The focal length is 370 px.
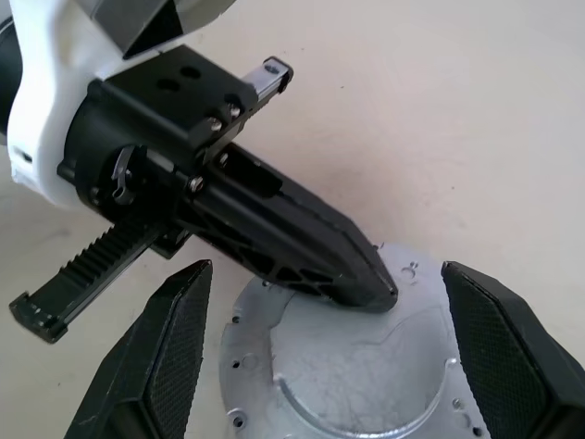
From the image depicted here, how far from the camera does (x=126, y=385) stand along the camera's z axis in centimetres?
6.0

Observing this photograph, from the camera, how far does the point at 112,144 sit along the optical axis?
0.090 metres

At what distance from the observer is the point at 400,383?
0.103 m

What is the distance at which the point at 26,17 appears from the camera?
7.8cm

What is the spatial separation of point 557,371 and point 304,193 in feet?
0.231

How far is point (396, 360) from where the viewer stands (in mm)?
107

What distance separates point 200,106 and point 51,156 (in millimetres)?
42

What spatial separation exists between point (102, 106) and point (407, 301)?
106mm

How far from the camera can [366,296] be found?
10.5cm

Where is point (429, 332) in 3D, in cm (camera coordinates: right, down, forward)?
(4.2, 3.5, 11.2)

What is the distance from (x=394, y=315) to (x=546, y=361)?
2.10 inches

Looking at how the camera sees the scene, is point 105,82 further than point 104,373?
Yes

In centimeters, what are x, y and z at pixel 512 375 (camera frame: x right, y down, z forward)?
(4.2, 3.0, 6.9)

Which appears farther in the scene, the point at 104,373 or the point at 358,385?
the point at 358,385

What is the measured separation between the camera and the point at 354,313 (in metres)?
0.117

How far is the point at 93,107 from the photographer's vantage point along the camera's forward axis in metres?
0.090

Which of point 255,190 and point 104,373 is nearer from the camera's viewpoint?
point 104,373

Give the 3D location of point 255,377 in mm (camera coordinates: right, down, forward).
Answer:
(-11, 48, 109)

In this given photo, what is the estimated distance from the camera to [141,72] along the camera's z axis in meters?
0.094
